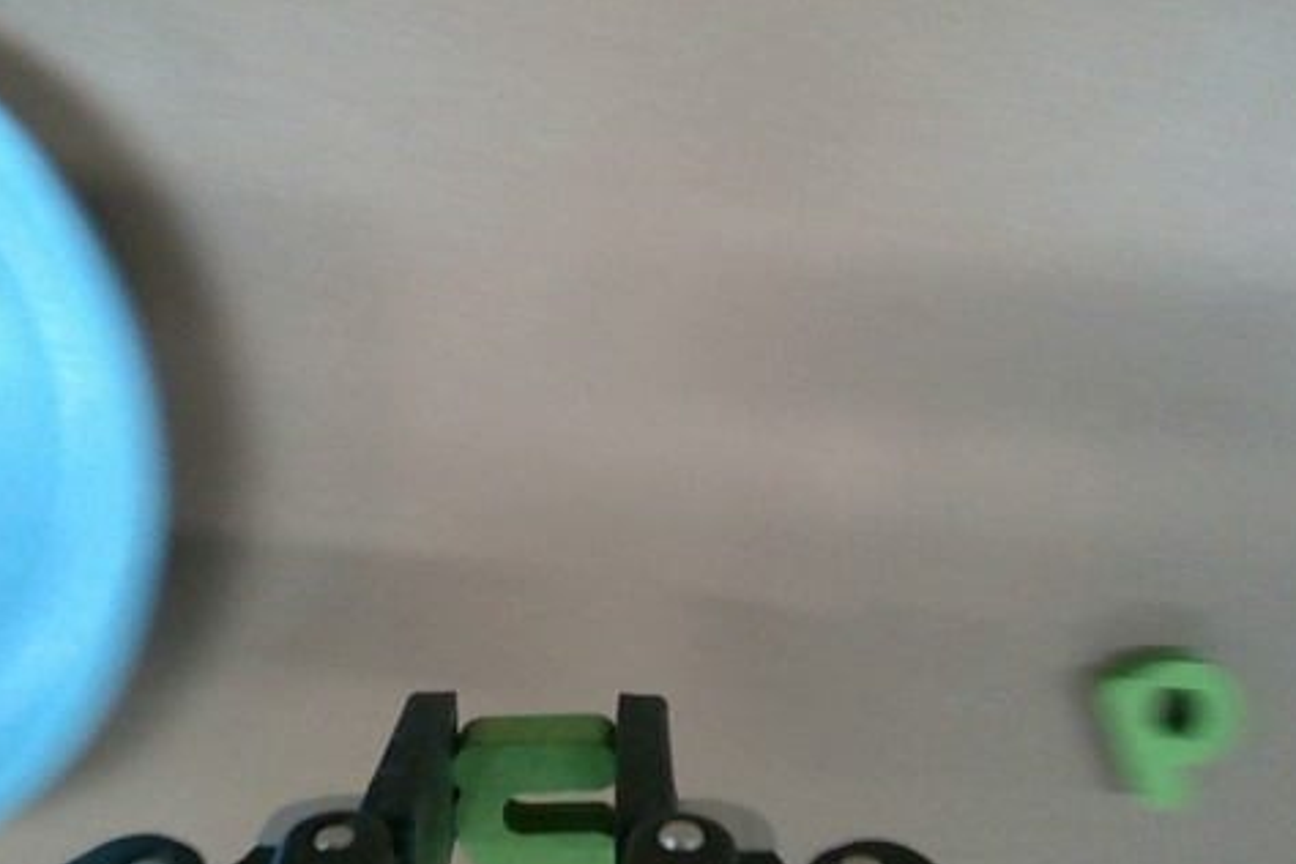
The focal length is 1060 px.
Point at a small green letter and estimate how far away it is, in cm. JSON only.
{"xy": [1166, 704], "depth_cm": 22.5}
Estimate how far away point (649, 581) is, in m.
0.230
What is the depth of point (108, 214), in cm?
22.3
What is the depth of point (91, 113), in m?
0.220
